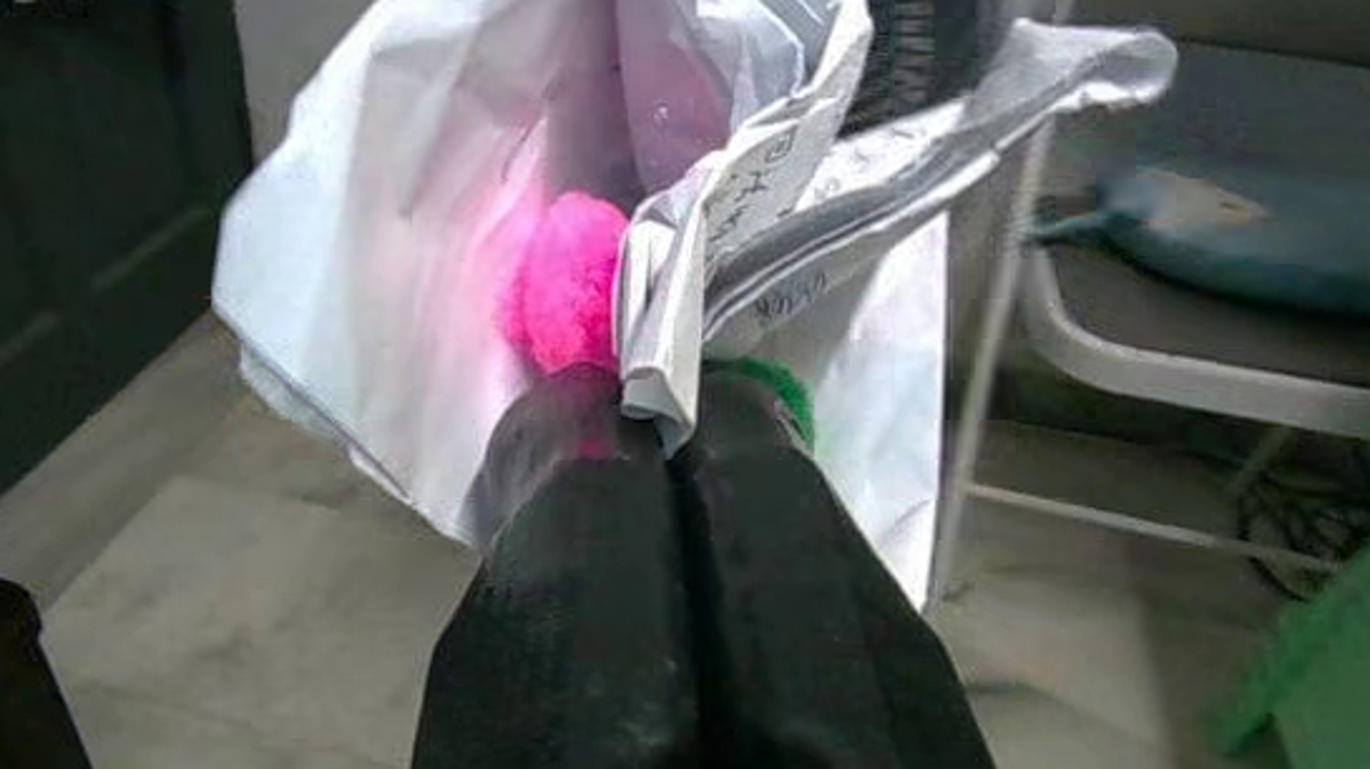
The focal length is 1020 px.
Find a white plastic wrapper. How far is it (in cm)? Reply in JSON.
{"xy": [614, 33], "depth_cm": 12.9}
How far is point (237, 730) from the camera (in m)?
0.927
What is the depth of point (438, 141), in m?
0.116
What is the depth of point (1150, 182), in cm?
94.8
